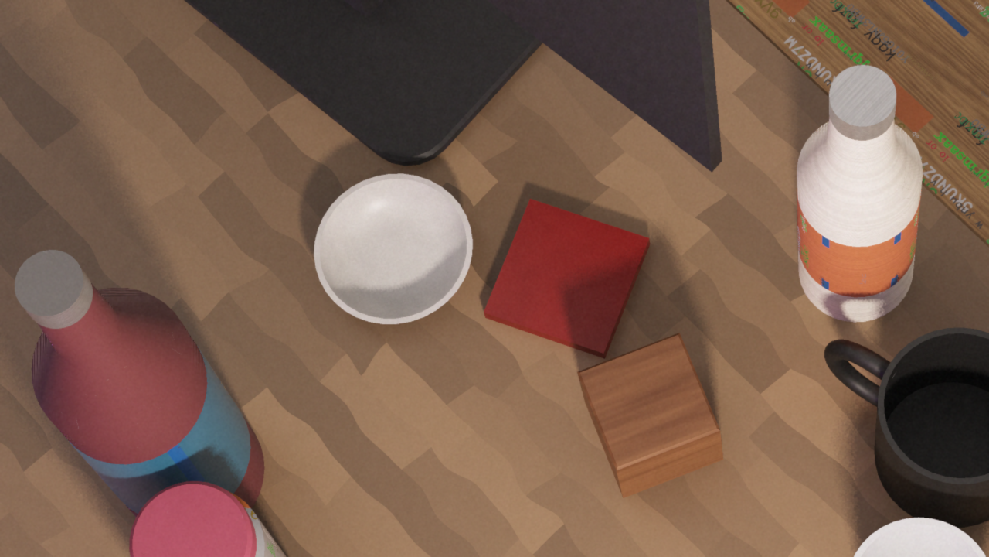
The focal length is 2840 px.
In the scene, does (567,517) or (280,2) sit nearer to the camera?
(567,517)

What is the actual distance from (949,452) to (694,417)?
13.8 centimetres

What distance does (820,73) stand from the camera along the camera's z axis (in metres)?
2.45

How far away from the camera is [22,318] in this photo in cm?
153.5

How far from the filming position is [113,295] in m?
1.29

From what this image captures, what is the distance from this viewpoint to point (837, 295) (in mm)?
1452

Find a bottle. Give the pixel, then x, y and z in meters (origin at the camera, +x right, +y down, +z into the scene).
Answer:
[132,387], at (-0.164, 0.050, 1.288)

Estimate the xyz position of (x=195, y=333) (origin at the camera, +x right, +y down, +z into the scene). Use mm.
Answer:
(-160, 29, 1522)

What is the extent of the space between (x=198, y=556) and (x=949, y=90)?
4.100 ft

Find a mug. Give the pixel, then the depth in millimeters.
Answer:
(928, 421), 1459 millimeters

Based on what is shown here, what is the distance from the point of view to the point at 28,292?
47.76 inches

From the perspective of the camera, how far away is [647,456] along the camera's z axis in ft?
4.64

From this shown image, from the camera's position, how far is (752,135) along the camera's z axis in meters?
1.52

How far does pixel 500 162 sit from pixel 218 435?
247 millimetres

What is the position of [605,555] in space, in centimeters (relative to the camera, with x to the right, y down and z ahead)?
(5.7, 14.2, 145.7)

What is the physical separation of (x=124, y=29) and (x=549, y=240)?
0.28 meters

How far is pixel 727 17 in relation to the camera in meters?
1.55

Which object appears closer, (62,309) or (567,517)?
(62,309)

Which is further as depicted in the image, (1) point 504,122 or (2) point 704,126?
(1) point 504,122
